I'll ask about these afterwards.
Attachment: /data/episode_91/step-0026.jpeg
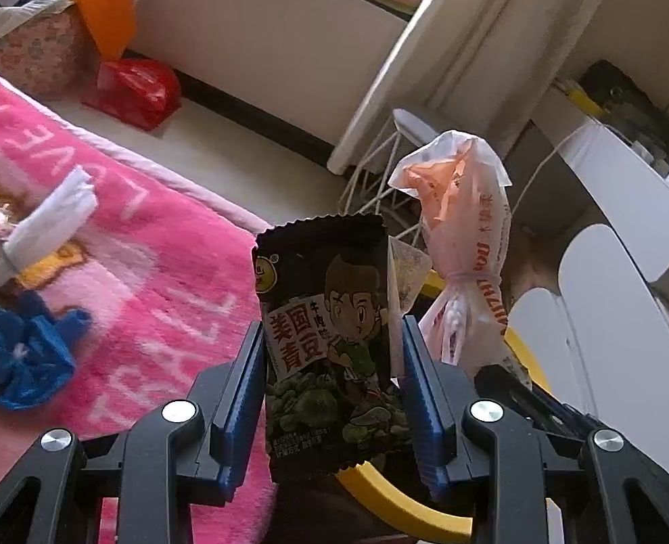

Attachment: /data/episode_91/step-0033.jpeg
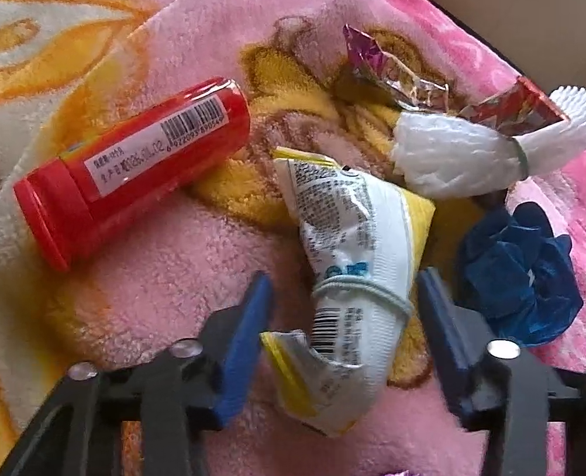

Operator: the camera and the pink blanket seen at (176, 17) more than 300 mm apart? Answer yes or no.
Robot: no
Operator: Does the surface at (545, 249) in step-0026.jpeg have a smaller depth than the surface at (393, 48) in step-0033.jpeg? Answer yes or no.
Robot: no
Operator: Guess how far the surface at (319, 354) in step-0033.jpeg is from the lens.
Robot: 91 mm
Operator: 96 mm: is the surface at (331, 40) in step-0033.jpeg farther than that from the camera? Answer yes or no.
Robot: yes
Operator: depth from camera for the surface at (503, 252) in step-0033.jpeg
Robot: 136 mm
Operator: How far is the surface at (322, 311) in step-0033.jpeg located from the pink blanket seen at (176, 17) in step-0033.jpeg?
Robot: 164 mm
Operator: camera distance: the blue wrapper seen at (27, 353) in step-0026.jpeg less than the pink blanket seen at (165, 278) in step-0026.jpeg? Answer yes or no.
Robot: yes
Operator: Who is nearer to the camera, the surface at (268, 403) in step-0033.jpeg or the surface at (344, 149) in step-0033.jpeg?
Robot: the surface at (268, 403) in step-0033.jpeg
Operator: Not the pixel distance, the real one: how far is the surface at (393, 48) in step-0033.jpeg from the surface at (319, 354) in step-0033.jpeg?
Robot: 212 mm
